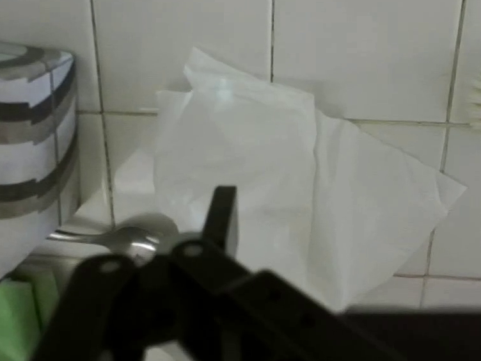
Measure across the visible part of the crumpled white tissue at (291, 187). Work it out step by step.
Physical size ≈ 19.8 cm
Endpoints: (158, 114), (413, 254)
Size in the image = √((413 − 158)² + (254 − 114)²) = 291 px
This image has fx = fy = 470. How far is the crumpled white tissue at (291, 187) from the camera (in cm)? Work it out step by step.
Distance = focal length × physical size / size in the image = 470 × 19.8 / 291 = 32.0 cm
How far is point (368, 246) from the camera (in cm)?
32.7
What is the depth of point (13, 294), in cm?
32.9
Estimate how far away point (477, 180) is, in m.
0.307
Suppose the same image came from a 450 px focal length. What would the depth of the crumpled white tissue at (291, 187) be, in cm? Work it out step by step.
Distance = focal length × physical size / size in the image = 450 × 19.8 / 291 = 30.6 cm
